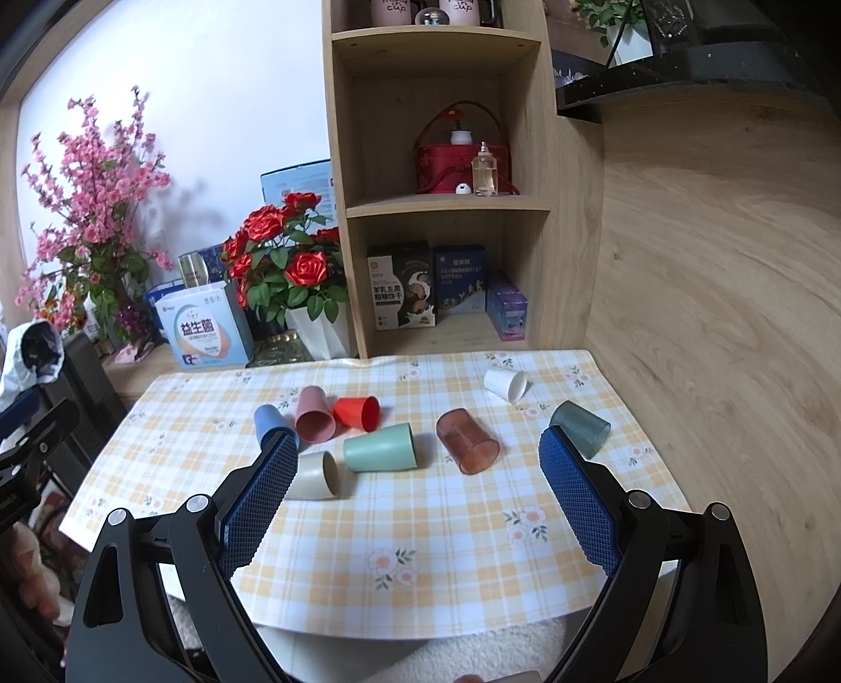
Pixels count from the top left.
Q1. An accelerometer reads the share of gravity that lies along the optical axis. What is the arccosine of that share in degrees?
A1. 60°

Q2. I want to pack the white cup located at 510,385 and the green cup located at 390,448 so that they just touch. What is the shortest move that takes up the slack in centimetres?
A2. 21 centimeters

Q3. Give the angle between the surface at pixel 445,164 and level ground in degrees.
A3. 83°

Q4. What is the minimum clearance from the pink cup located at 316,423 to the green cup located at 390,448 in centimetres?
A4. 8 centimeters

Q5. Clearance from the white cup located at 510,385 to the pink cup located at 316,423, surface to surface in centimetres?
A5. 29 centimeters

